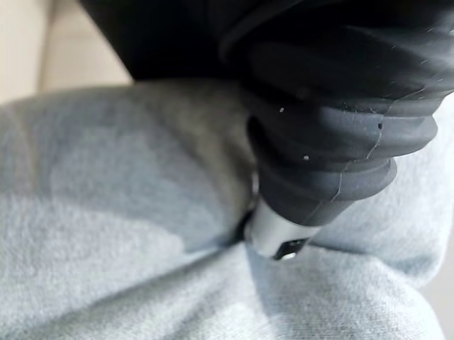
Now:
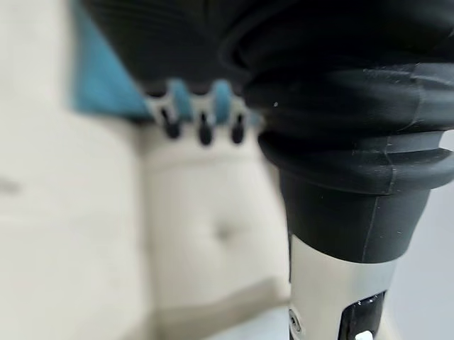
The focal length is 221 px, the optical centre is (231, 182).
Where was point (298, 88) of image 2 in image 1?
on the gripper
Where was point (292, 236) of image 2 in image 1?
on the gripper
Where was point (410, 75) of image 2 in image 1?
on the gripper
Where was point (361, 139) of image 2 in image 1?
on the gripper
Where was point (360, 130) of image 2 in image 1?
on the gripper
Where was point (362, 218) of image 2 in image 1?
on the gripper
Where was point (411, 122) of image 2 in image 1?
on the gripper
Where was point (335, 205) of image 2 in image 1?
on the gripper
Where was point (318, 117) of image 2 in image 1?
on the gripper
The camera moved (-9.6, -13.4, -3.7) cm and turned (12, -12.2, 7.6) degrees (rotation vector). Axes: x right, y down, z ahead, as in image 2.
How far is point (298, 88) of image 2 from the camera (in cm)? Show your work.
In image 1: it moves with the camera, so can't triangulate
Depth ≈ 7.0 cm
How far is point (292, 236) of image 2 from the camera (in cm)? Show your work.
In image 1: it moves with the camera, so can't triangulate
Depth ≈ 11.0 cm
